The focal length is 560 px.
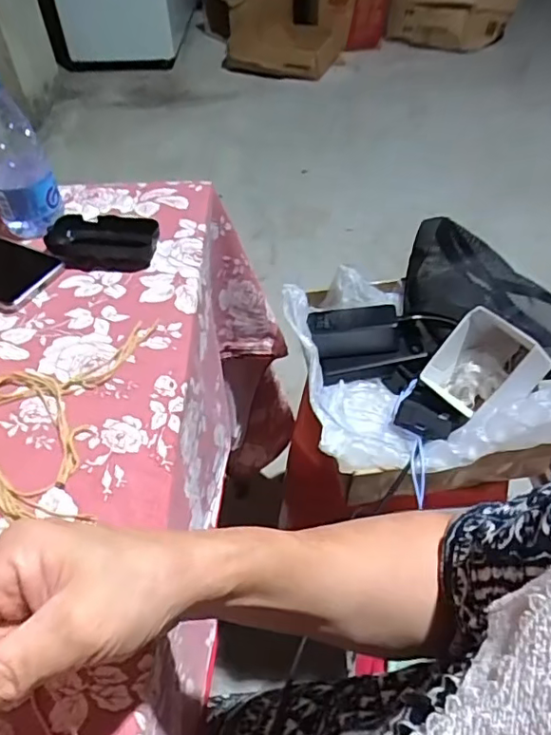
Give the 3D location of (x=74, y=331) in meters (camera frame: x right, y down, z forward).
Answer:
(-0.180, -0.032, 0.504)

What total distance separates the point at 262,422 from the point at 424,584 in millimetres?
700

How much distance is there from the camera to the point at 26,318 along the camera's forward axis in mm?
523

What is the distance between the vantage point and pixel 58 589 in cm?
22.9

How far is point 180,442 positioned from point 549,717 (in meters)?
0.303

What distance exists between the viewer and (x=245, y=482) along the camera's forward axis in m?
1.240

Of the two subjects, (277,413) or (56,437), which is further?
(277,413)

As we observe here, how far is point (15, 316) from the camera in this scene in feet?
1.710

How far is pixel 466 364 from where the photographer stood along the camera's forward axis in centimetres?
73.5

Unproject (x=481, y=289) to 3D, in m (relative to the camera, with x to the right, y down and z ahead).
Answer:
(0.299, -0.114, 0.815)

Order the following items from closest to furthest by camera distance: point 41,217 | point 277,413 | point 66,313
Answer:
point 66,313
point 41,217
point 277,413

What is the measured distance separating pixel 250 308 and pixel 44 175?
317 millimetres

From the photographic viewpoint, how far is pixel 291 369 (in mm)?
1435

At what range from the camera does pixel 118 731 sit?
0.300 m

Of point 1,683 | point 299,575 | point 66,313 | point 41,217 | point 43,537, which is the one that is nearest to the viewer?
point 1,683

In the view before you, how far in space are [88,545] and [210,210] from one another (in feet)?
1.674

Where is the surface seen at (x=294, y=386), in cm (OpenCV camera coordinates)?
(4.8, 5.1, 146.5)

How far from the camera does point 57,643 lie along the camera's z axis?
0.217m

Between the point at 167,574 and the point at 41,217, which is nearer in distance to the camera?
the point at 167,574

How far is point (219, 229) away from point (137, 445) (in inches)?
14.34

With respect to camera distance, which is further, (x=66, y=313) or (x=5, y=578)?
(x=66, y=313)

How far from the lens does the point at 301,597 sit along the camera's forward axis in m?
0.306

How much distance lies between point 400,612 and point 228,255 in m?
0.506
